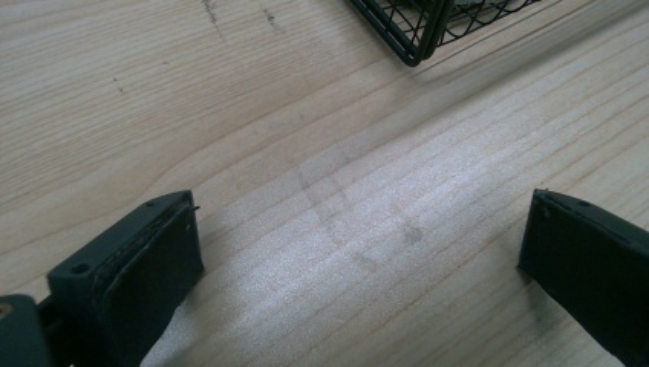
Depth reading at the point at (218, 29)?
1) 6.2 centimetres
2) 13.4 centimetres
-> 2) 13.4 centimetres
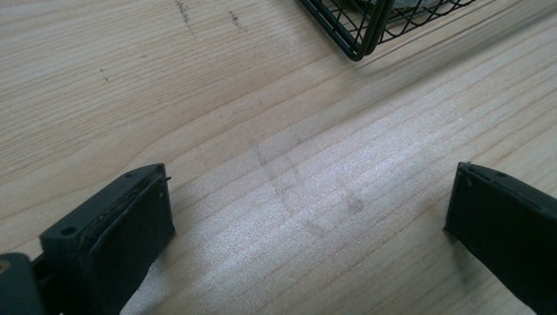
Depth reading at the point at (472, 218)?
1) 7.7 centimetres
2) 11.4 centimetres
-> 1) 7.7 centimetres
